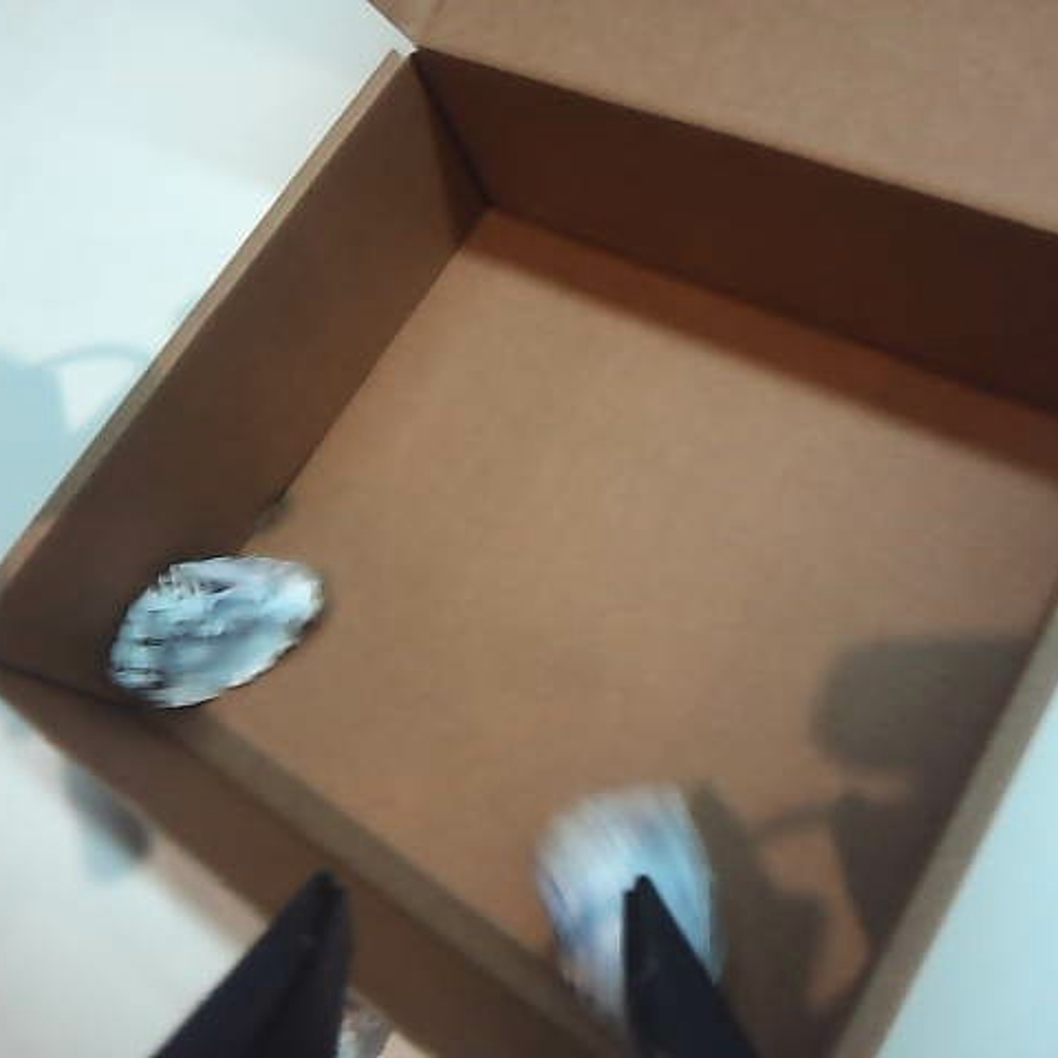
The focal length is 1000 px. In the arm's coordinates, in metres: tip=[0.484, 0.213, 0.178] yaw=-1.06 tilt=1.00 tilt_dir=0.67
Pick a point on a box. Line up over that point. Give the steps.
Box: at (704, 508)
Spot straight below the gripper: (692, 962)
Error right in the image ≈ 0.007 m
Error up in the image ≈ 0.106 m
Image right, in the arm's axes = (cos(yaw), sin(yaw)) = (cos(-1.06), sin(-1.06)) = (0.489, -0.872)
Image up, in the arm's axes = (-sin(yaw), cos(yaw)) = (0.872, 0.489)
Move = error right · image right + error up · image up = 0.007 · (0.489, -0.872) + 0.106 · (0.872, 0.489) = (0.096, 0.046) m
New position = tip + move = (0.484, 0.213) + (0.096, 0.046) = (0.580, 0.259) m
Distance to move = √(0.096² + 0.046²) = 0.106 m
Already lined up (within 0.02 m)? 0.106 ≥ 0.02, so no
